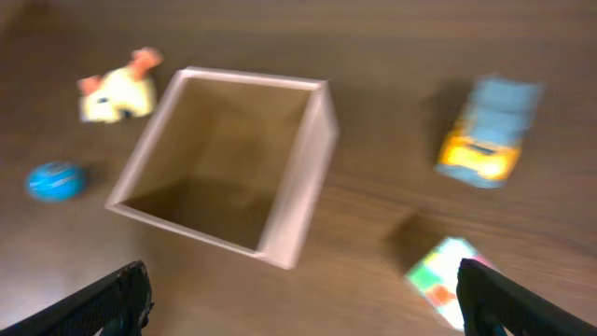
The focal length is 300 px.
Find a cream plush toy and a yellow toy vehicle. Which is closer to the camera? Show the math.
Cream plush toy: at (118, 94), depth ≈ 47.2 cm
Yellow toy vehicle: at (479, 154), depth ≈ 30.2 cm
Compare the depths: 30.2 < 47.2
Closer to the camera: yellow toy vehicle
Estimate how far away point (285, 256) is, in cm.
32.6
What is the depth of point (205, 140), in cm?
44.8
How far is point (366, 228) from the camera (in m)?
0.349
